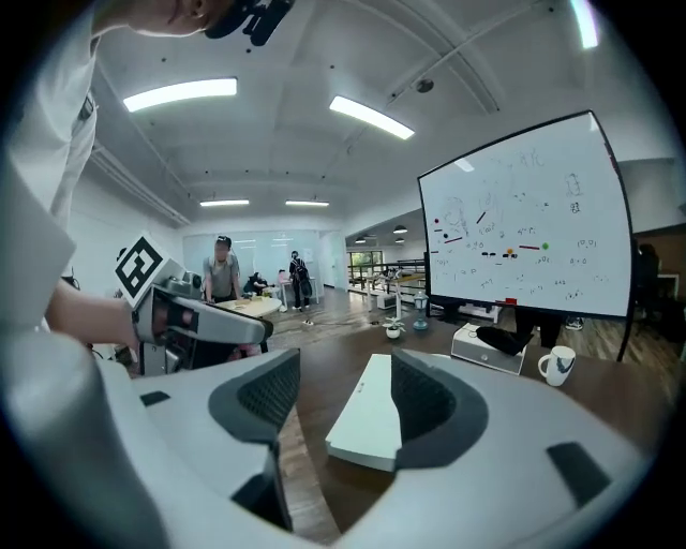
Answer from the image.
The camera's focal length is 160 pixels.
point x=366, y=236 z distance from camera: 5.76 metres
the folder at x=366, y=415 z distance from camera: 0.25 metres
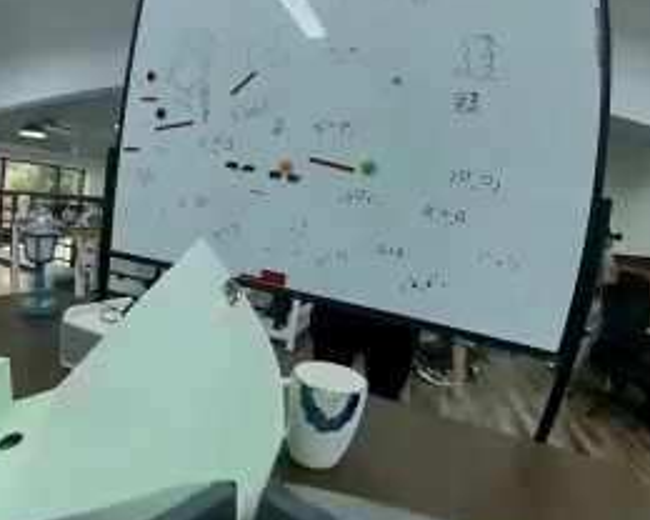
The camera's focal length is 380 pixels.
point x=486, y=301 z distance from camera: 0.74 metres
the whiteboard at x=376, y=131 z distance from camera: 0.79 metres
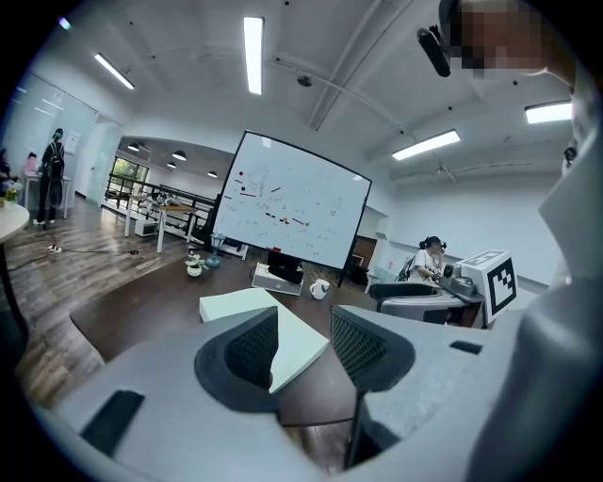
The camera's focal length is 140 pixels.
point x=265, y=344 z distance from camera: 0.09 metres
the folder at x=294, y=341 z distance from camera: 0.31 metres
